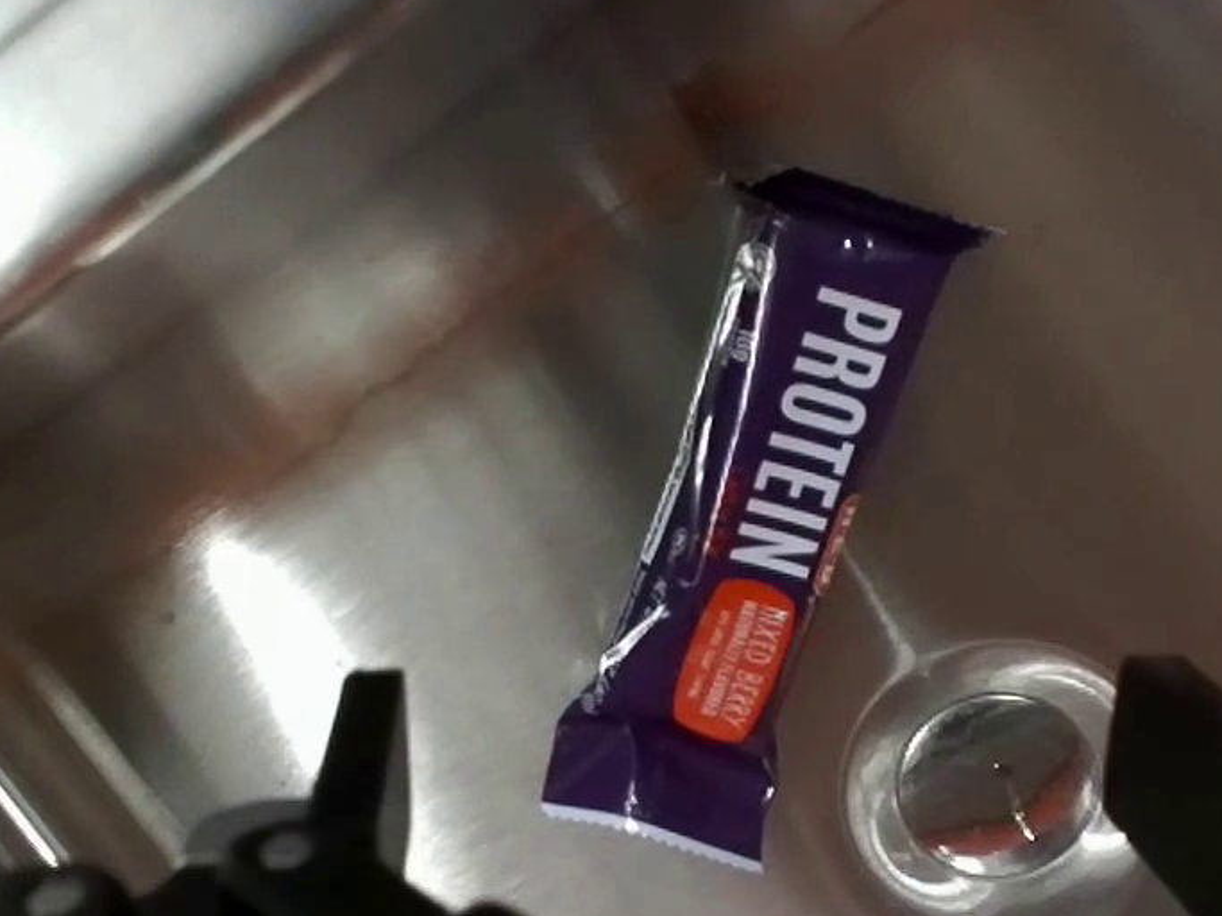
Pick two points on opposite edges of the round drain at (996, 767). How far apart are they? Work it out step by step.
Real size ≈ 4.2 cm
Endpoints: (996, 693), (996, 877)
Size in the image = 877 - 693 = 184 px
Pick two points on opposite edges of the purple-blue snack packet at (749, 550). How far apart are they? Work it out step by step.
Real size ≈ 13.7 cm
Endpoints: (652, 837), (871, 193)
Size in the image = sqrt((871 - 652)^2 + (837 - 193)^2) = 680 px
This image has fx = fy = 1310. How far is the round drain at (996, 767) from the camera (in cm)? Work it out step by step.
Distance = focal length * real size / size in the image = 1310 * 4.2 / 184 = 29.9 cm
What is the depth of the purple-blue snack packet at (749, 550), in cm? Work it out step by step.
Distance = focal length * real size / size in the image = 1310 * 13.7 / 680 = 26.4 cm
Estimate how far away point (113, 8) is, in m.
0.154
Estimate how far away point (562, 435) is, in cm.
27.7
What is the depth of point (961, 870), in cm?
28.9
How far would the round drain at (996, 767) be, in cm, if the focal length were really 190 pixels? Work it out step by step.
Distance = focal length * real size / size in the image = 190 * 4.2 / 184 = 4.3 cm
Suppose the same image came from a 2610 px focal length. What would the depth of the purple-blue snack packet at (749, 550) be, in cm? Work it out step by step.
Distance = focal length * real size / size in the image = 2610 * 13.7 / 680 = 52.6 cm
